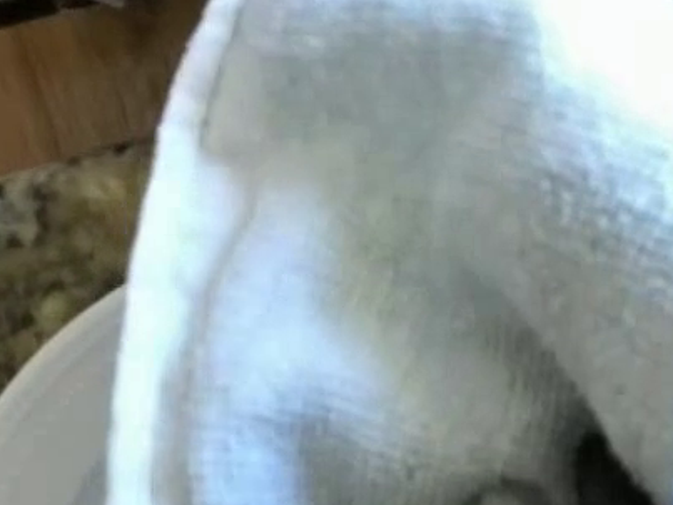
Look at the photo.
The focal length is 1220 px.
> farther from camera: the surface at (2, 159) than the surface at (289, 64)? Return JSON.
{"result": true}
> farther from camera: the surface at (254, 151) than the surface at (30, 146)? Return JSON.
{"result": false}
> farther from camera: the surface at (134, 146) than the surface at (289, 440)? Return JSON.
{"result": true}
